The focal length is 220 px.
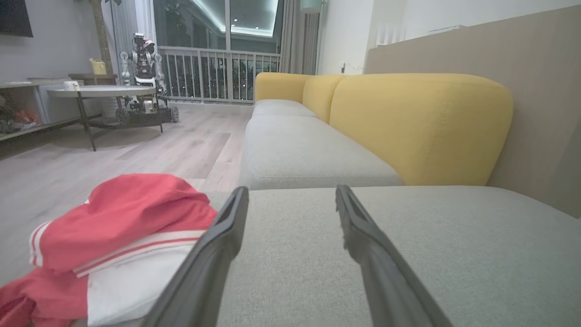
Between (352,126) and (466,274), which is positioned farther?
(352,126)

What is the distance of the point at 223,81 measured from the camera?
385.1cm

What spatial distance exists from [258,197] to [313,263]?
222 millimetres

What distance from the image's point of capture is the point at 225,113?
12.109 ft

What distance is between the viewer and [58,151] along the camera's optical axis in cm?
166.2

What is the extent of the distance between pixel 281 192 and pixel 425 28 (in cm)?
174.3

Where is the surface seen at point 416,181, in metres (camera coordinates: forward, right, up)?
(0.785, 0.450, -0.031)

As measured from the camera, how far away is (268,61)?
381.2 centimetres

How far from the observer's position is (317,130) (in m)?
1.213

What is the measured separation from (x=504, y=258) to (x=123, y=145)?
2.433 m

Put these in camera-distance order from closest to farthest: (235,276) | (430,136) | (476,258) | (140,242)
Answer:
1. (140,242)
2. (235,276)
3. (476,258)
4. (430,136)

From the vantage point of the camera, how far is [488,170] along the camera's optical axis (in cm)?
77.0

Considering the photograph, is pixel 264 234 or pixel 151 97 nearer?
pixel 264 234

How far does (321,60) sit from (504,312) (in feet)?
11.727

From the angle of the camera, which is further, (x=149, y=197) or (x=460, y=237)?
(x=460, y=237)

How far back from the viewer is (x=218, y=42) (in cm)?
366.9

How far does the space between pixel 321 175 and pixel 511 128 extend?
0.690 meters

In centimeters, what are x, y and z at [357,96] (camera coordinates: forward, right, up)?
(126.2, 38.3, 43.5)

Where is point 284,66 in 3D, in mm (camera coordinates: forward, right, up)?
(3635, -97, 1765)

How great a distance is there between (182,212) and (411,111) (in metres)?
0.825

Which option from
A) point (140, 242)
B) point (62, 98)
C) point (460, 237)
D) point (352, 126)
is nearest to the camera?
point (140, 242)

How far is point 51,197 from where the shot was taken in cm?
110.0

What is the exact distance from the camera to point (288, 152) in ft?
2.712
